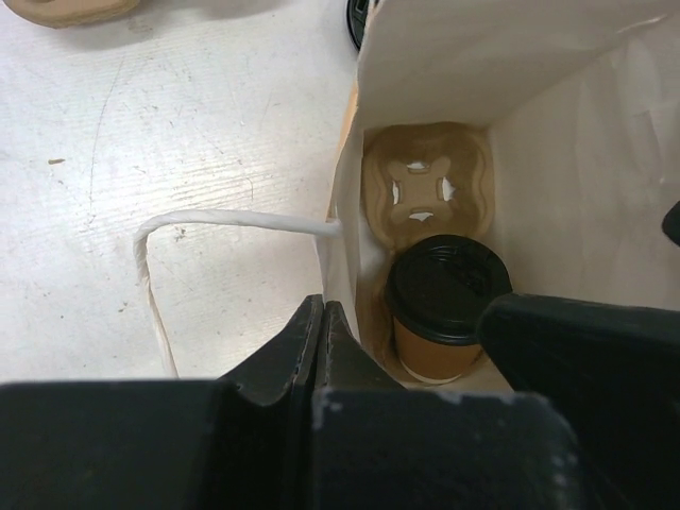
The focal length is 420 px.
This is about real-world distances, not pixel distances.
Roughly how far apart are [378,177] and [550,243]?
0.450ft

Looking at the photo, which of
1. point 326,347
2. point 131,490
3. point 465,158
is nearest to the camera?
point 131,490

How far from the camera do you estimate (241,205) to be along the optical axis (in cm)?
36.6

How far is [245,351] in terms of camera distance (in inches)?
14.85

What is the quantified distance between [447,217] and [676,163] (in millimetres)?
167

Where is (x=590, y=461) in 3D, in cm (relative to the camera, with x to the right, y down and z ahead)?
(4.4, 3.5, 7.1)

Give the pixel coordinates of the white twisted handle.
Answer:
[214, 218]

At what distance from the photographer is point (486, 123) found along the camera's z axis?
1.060ft

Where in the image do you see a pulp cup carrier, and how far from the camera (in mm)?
(468,159), 337 mm

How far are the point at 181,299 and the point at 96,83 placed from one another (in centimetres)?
19.0

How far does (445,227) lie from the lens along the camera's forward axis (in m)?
0.35

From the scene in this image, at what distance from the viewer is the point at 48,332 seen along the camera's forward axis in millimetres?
345

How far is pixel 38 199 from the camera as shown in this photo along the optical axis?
0.34 m

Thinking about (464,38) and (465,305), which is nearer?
(464,38)

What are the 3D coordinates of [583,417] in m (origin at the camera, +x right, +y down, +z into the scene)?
(0.042, 0.027, 0.071)

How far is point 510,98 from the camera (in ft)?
0.91

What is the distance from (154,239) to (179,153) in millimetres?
76

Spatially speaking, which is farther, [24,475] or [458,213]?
[458,213]

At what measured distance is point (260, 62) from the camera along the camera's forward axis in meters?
0.36

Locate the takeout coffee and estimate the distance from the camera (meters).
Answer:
(446, 291), 0.291 meters
